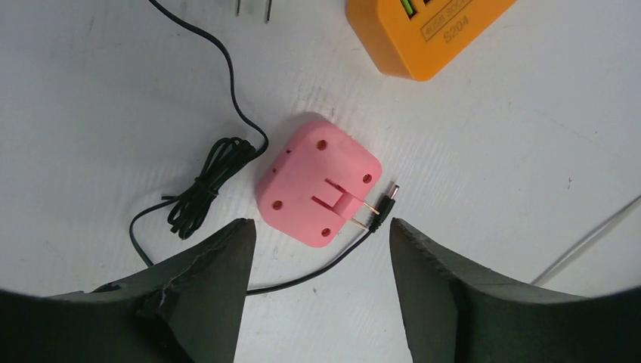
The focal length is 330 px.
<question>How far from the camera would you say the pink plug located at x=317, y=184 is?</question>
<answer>18.1 centimeters from the camera.</answer>
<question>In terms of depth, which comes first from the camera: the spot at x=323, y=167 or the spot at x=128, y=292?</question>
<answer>the spot at x=128, y=292</answer>
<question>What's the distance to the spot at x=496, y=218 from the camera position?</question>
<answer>Roughly 27.1 centimeters from the viewpoint.</answer>
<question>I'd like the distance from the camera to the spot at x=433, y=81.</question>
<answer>About 20.1 centimeters from the camera.</answer>
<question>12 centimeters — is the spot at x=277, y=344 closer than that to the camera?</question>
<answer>Nope.</answer>
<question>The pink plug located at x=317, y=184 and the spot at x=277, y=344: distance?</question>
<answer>It comes to 13.8 centimeters.</answer>
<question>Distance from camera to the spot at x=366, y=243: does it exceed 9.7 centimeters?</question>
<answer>Yep.</answer>
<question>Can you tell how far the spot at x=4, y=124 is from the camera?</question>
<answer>Roughly 14.0 centimeters from the viewpoint.</answer>
